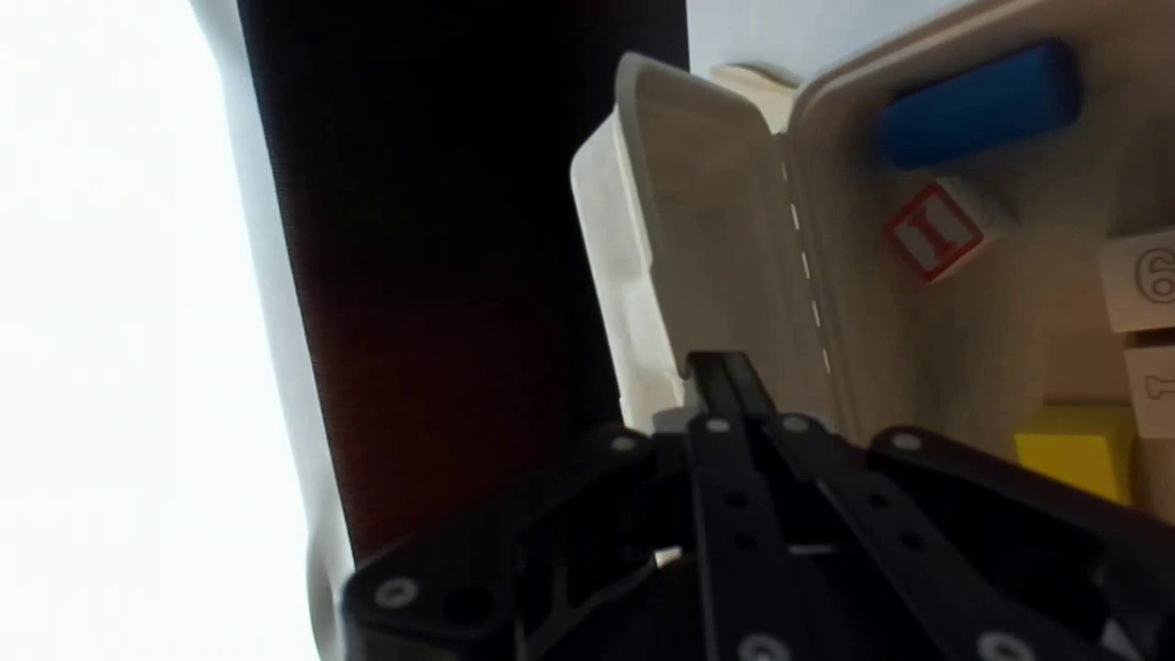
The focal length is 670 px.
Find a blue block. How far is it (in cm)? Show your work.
Pixel: (1005, 102)
Edges: (965, 72), (993, 146)
Apparent size = √((993 - 965)² + (146 - 72)²) = 79 px
Actual size ≈ 3.0 cm
Depth = focal length · actual size / apparent size = 670 · 3.0 / 79 = 25.4 cm
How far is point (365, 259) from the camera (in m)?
0.82
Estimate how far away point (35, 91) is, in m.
0.67
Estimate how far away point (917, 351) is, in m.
0.31
